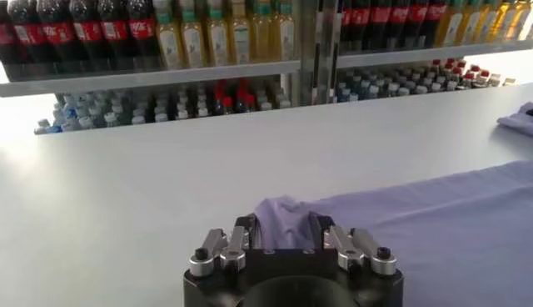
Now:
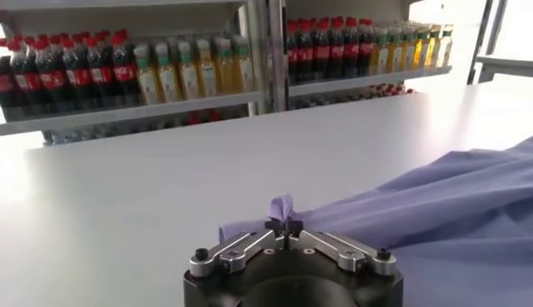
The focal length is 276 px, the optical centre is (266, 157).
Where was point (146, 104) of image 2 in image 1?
[166, 69]
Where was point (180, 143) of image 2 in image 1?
[215, 152]
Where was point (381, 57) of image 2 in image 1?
[451, 24]
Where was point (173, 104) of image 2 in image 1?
[198, 71]
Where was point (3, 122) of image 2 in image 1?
[5, 81]
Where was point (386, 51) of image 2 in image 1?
[459, 17]
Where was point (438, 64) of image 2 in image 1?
[521, 37]
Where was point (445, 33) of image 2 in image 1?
out of view
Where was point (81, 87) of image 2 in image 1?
[91, 44]
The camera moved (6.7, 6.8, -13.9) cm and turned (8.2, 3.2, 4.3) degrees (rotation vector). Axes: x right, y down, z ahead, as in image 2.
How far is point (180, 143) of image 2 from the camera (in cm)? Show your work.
Match in image 1: (215, 152)
Lens distortion: small
Corrected for the turn = (215, 152) rotated by (-8.2, -3.2, -4.3) degrees = (200, 196)
Disparity in y = 196 - 143 = 53 px
Pixels from centre = 196 - 157 = 39 px
Depth = (focal length · move down - pixels from centre · move ahead) / disparity = (276 · 6.8 - 39 · (-13.9)) / 53 = (1876.8 - (-542.1)) / 53 = 2418.9 / 53 = 45.6 cm
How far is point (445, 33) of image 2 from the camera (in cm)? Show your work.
Match in image 1: out of view, so can't triangulate
Depth ≈ 126.3 cm
